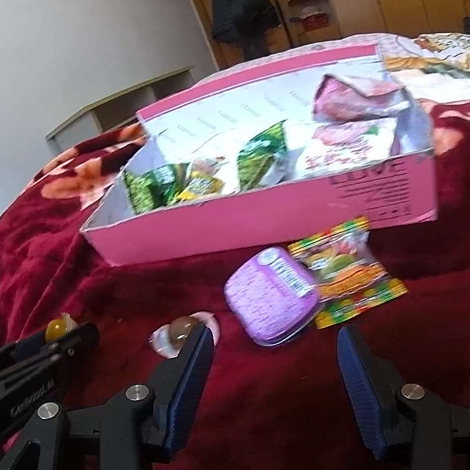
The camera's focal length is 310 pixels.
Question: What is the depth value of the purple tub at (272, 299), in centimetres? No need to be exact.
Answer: 18 cm

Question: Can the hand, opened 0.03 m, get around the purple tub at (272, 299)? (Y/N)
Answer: N

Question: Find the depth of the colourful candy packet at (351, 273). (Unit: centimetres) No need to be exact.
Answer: 17 cm

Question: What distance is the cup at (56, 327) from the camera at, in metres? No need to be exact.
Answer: 0.19 m

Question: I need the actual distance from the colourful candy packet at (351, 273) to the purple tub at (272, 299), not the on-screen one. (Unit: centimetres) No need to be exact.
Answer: 5 cm

